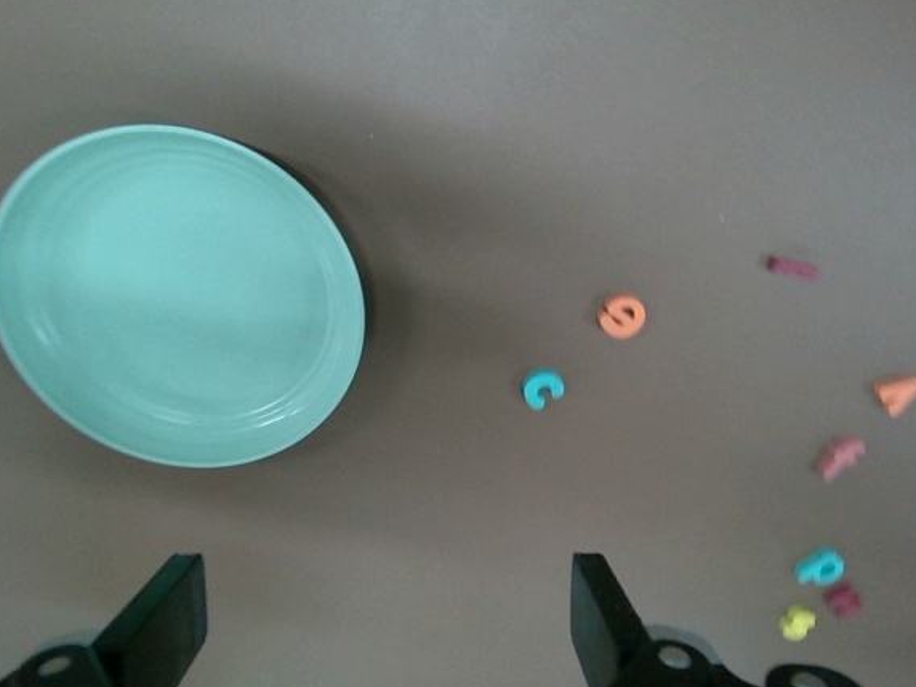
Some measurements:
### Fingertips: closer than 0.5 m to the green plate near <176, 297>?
Yes.

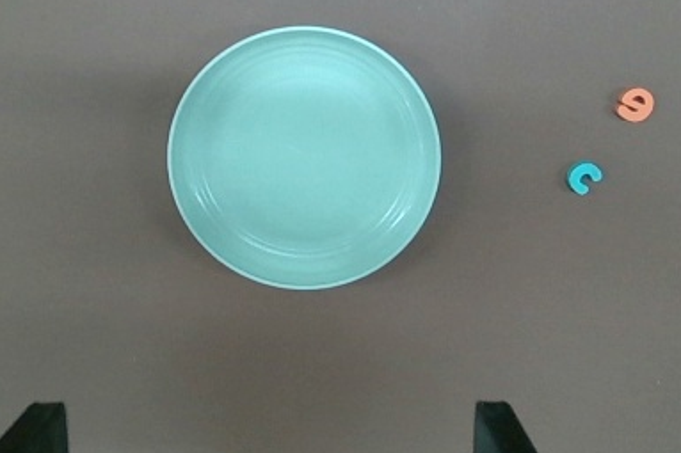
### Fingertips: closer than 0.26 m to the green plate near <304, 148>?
No.

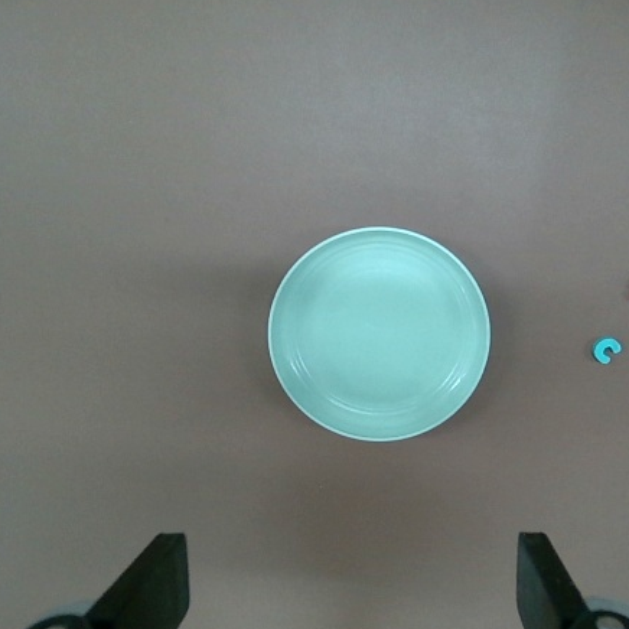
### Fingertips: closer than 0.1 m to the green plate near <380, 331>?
No.

